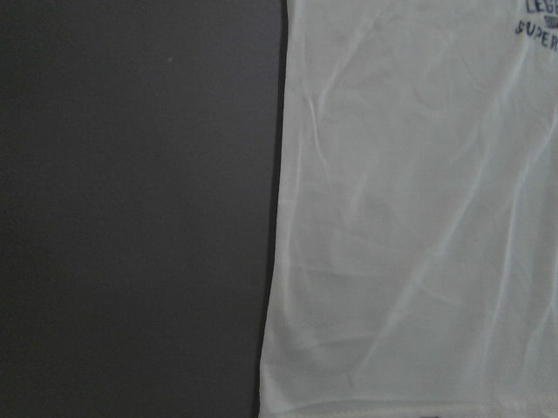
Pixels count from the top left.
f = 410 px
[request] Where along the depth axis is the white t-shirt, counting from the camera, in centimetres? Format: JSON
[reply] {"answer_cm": 21.7}
